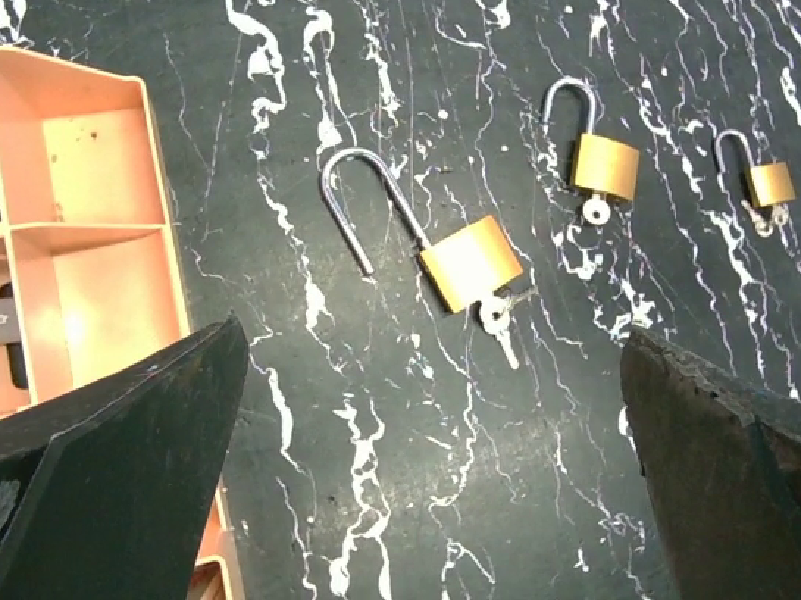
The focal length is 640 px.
Input: Hey, how wide's the largest padlock @ 473,265? No need to be exact. Write numbers in words.
Output: Six centimetres
Input: How far does the camera sit from the largest padlock @ 473,265? No need to be exact. Write numbers in words.
Output: Forty-one centimetres
Input: Compute the depth of the brass padlock @ 607,159 in camera coordinates. No need to be exact. Write numbers in words.
Output: Forty-five centimetres
